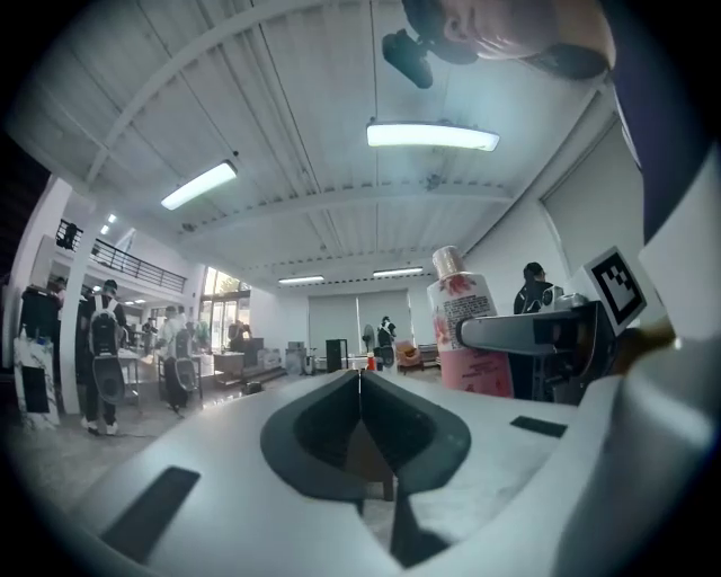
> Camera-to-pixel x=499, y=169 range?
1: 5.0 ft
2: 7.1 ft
1
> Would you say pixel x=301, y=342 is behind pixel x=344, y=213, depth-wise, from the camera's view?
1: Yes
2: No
1
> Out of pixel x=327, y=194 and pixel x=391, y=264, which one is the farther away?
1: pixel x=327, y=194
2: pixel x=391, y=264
2
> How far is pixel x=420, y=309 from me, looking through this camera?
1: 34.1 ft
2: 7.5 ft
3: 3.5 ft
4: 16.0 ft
4
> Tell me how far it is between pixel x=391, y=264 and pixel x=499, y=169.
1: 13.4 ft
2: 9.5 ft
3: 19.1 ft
2
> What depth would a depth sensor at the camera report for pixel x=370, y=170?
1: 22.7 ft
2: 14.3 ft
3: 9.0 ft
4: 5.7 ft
4
